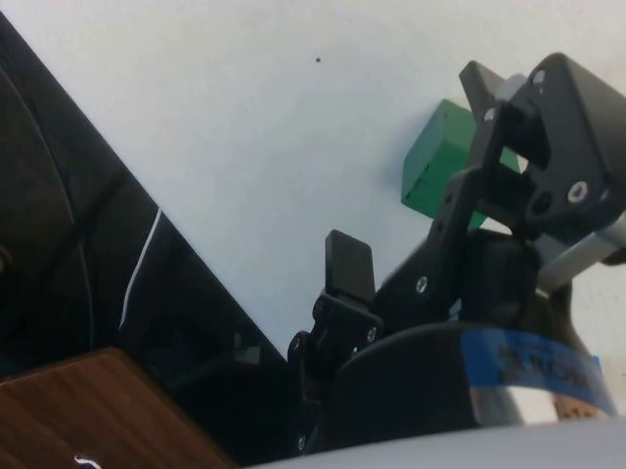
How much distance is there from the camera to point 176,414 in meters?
0.687

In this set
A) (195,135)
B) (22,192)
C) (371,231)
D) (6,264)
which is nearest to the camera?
(195,135)

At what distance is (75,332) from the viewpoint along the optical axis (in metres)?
1.671

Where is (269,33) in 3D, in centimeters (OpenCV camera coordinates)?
(-2.7, -12.3, 34.8)

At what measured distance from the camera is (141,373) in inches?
25.85

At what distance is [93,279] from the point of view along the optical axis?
3.819 ft

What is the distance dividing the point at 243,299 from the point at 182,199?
0.104 m

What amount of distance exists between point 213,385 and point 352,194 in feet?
5.156

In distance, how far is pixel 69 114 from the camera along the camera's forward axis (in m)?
1.293

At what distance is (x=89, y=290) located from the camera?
1.151 meters

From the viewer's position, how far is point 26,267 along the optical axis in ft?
5.660

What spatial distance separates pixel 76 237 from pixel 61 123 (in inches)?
12.76

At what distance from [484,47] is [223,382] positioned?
5.460 feet

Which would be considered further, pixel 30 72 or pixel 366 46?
pixel 30 72

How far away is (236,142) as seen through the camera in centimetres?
40.0

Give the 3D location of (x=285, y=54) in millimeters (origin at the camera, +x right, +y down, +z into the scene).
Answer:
(-18, -114, 355)

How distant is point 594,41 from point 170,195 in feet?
0.954

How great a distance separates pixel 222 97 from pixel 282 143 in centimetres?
4.8

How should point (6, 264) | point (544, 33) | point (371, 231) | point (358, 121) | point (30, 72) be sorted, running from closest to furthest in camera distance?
1. point (544, 33)
2. point (358, 121)
3. point (371, 231)
4. point (30, 72)
5. point (6, 264)

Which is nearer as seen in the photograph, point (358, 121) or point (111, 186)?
point (358, 121)

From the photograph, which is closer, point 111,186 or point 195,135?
point 195,135

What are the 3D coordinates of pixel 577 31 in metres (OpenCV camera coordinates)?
(0.140, -0.114, 0.320)

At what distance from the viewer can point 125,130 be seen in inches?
16.10
